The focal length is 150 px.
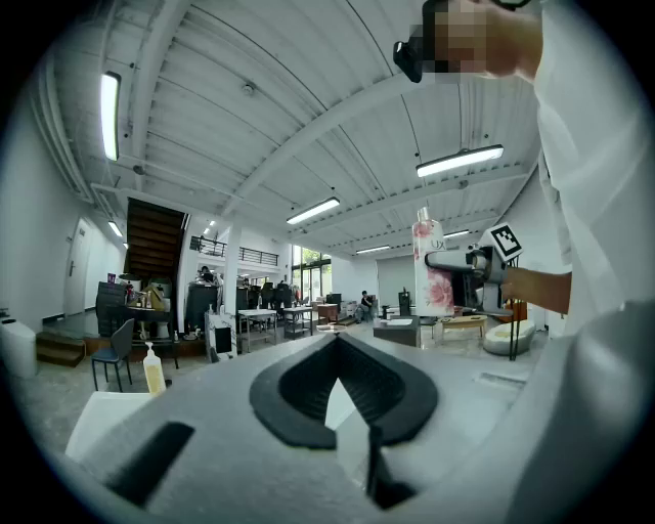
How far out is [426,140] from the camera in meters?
1.465

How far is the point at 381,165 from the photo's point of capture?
1.978 m

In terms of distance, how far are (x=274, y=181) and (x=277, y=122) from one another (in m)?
1.048

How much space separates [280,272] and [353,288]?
310.5cm

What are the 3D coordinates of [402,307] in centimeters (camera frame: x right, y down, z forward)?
(263.7, 172.8, 522.4)

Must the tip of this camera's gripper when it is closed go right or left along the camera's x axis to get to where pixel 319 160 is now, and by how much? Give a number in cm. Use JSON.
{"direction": "left", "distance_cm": 15.3}

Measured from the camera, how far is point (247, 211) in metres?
3.064

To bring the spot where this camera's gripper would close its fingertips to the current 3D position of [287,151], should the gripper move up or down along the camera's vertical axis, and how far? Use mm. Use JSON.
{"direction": "up", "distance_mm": 1315}

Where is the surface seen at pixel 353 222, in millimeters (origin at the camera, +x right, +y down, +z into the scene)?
(591, -966, 3861)

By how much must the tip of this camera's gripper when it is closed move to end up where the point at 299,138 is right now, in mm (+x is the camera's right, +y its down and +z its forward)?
(-348, -1387, 1311)

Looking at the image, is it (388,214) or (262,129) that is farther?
(388,214)

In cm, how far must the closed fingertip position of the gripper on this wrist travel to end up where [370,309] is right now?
602.8

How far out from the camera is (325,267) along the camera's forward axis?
18.644 ft

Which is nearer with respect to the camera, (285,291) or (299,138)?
(299,138)

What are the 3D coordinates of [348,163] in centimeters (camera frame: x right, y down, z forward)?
(25.4, -137.1, 196.5)

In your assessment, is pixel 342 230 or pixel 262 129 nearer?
pixel 262 129

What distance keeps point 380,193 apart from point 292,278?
15.138 feet

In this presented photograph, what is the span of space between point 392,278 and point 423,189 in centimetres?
394.3

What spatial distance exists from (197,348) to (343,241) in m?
4.801

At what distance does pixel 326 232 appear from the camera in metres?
4.466

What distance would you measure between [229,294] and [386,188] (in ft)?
11.740

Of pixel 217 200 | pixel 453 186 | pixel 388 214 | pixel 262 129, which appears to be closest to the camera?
pixel 262 129

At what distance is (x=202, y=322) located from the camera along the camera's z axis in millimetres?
2331

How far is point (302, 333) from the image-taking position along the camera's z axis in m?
4.073

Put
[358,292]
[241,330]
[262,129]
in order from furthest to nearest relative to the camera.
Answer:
[358,292]
[241,330]
[262,129]

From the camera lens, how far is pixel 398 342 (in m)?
1.448

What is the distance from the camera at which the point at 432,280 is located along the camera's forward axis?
240mm
